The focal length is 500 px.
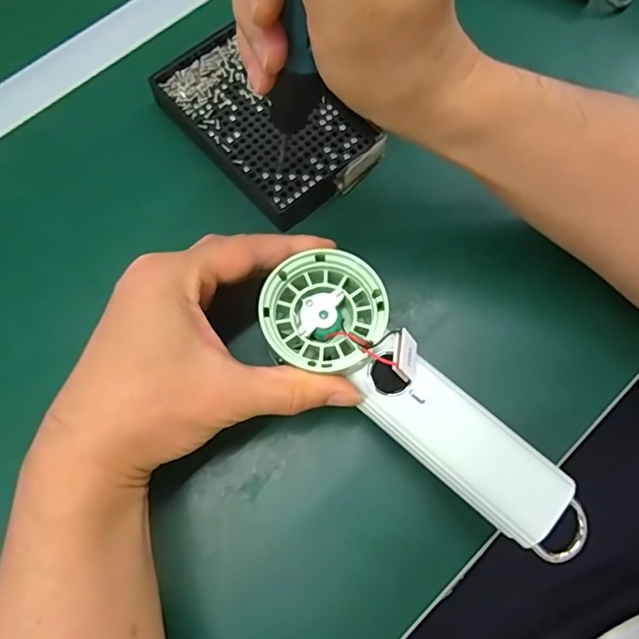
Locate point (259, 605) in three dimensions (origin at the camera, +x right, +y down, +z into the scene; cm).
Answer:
(-3.1, 14.8, 26.0)

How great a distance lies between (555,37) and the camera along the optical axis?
400 millimetres

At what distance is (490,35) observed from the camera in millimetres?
414

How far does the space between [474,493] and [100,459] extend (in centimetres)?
16.7

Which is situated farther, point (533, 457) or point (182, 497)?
point (182, 497)

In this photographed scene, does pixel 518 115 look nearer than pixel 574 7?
Yes

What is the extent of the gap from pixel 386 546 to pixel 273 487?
0.07 metres

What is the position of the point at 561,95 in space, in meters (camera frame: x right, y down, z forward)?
(0.103, -0.095, 0.215)

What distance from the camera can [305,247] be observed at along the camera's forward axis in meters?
0.26

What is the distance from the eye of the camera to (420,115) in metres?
0.22

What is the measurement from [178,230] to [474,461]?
0.766 ft

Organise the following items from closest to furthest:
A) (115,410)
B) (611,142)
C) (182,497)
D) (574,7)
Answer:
(115,410)
(611,142)
(182,497)
(574,7)

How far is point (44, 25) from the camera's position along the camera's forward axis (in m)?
1.09

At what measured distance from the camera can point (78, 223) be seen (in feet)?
1.10

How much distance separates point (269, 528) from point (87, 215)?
0.760 feet

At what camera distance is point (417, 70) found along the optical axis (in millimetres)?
197

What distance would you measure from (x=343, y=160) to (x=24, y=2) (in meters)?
1.16

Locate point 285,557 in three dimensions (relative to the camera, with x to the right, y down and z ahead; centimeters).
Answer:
(-1.8, 12.6, 26.7)

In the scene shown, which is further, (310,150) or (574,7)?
(574,7)

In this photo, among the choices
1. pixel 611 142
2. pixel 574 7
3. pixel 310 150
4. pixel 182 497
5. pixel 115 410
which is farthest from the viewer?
pixel 574 7

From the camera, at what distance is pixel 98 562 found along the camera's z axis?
0.658ft

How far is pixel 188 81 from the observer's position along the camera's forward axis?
338 mm

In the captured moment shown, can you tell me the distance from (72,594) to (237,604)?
96mm
